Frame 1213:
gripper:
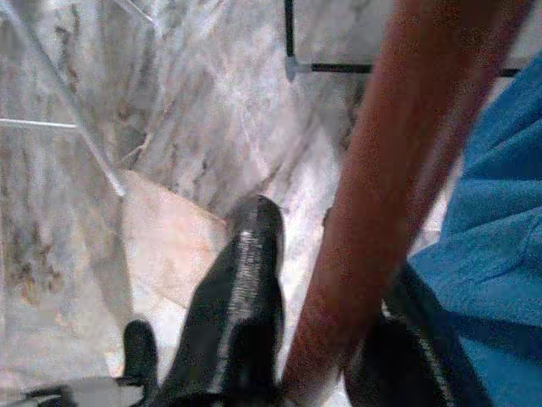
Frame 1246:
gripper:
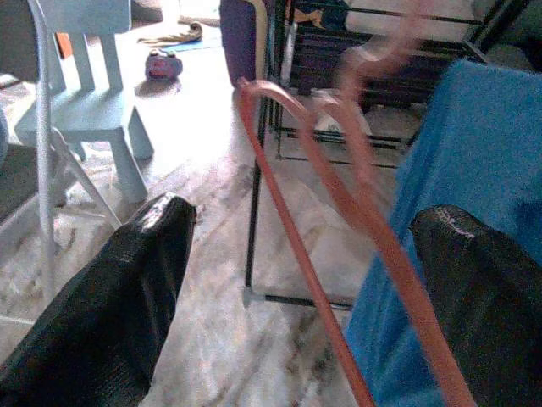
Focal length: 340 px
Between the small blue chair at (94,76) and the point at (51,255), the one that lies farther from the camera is the small blue chair at (94,76).
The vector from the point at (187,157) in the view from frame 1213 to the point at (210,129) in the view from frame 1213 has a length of 81 mm.
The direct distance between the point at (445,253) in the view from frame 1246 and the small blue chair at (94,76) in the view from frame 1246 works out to 1220 mm.
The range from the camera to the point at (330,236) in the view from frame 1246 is 1050 mm.
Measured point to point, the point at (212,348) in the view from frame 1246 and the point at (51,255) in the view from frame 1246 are 400 mm apart.
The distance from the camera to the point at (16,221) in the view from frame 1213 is 802 mm.
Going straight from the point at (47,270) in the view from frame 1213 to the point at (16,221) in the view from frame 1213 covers 145 mm.
